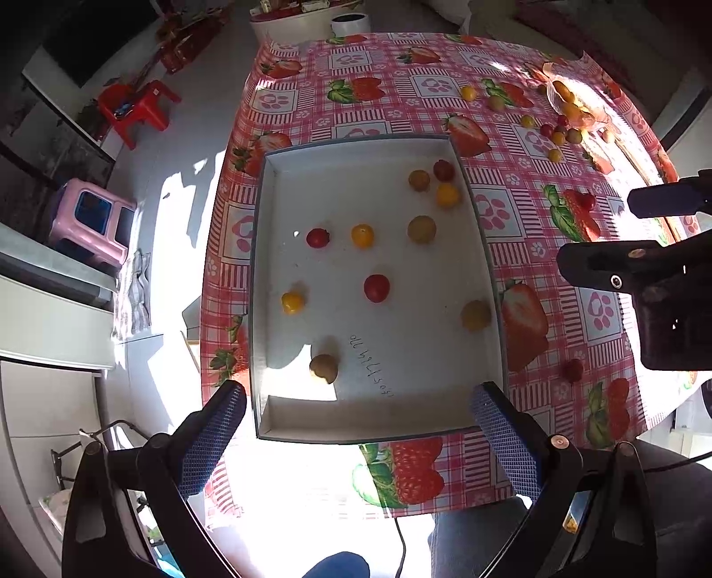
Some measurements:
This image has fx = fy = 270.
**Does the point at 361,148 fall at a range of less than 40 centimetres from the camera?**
Yep

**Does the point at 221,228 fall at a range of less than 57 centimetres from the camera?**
Yep

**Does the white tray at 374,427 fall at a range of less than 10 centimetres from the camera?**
Nope

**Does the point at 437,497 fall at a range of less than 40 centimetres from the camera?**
Yep

